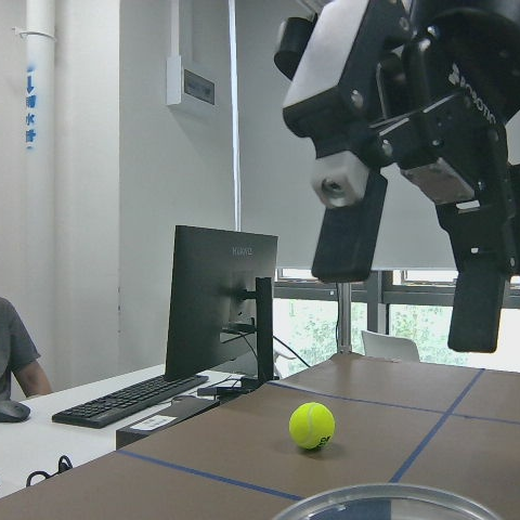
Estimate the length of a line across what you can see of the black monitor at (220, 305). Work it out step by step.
True size: about 31.1 cm
Edge pixels: (219, 364), (223, 231)
Size in the image = sqrt((223 - 219)^2 + (364 - 231)^2) = 133 px
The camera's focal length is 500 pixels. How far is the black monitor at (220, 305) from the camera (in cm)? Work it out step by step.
Depth = focal length * true size / size in the image = 500 * 31.1 / 133 = 116.9 cm
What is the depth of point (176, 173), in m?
2.560
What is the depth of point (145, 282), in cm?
237.5
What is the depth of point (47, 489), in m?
0.616
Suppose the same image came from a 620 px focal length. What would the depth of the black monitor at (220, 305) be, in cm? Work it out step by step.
Depth = focal length * true size / size in the image = 620 * 31.1 / 133 = 145.0 cm
